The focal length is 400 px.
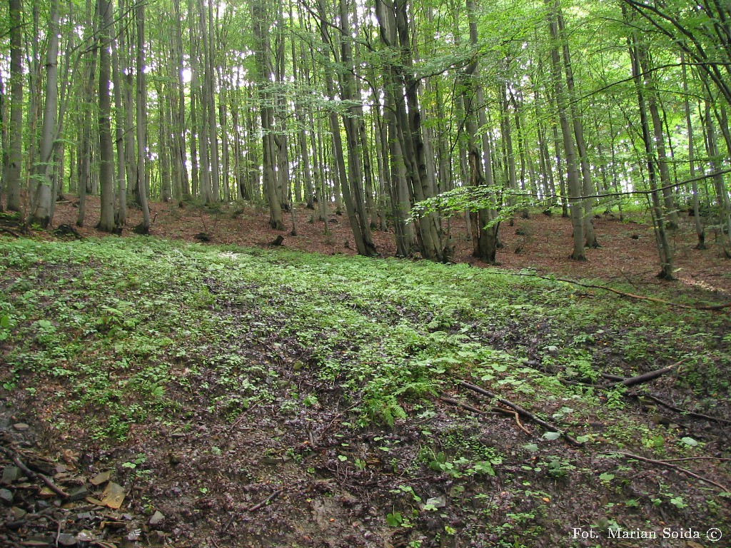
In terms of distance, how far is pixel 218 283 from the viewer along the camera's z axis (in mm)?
7398

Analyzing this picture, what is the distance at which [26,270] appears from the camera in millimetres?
6414

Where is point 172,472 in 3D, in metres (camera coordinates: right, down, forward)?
(-1.62, 1.66, 3.38)

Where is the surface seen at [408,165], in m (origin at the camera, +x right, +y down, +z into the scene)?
(1.33, -3.36, 12.45)

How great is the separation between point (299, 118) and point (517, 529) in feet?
59.0

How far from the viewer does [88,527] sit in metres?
2.81

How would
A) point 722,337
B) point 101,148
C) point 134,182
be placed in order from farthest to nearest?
1. point 134,182
2. point 101,148
3. point 722,337

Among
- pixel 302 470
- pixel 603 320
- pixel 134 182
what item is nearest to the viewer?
pixel 302 470

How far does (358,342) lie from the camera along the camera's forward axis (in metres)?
5.54

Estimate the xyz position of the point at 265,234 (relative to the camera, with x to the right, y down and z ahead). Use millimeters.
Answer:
(-4187, -1666, 16953)

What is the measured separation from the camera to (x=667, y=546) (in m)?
2.87

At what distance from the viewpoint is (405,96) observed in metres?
12.0

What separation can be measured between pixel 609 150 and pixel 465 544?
22.0 meters

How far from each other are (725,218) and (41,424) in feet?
60.7

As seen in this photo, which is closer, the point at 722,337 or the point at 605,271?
the point at 722,337

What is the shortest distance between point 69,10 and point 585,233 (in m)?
22.0

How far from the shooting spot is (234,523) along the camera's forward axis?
3041 millimetres

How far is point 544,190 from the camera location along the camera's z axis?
2453cm

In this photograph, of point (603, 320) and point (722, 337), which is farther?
point (603, 320)

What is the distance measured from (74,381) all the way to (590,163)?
602 inches

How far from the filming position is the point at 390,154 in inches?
570

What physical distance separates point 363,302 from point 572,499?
451 centimetres

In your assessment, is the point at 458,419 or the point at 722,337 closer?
the point at 458,419
